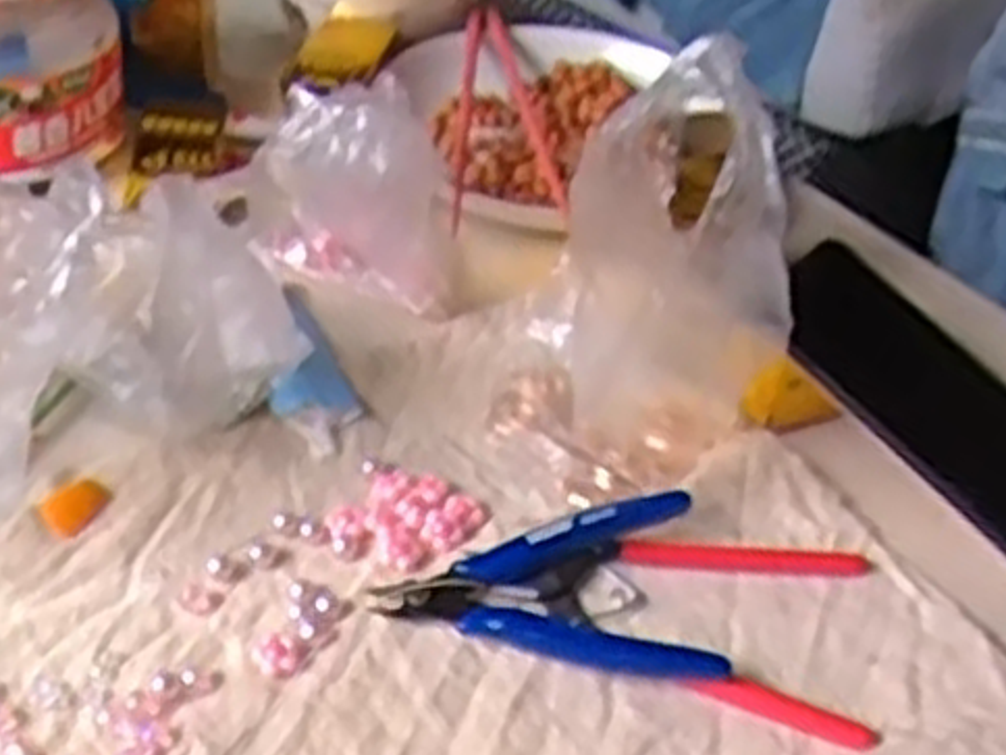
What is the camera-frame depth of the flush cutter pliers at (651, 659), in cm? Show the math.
Edge pixels: (368, 591), (879, 739)
Physical size across the view ≈ 18.9 cm
Size in the image = √((879 - 368)² + (739 - 591)²) = 532 px
Focal length ≈ 1430 px
Depth = focal length × physical size / size in the image = 1430 × 18.9 / 532 = 50.8 cm
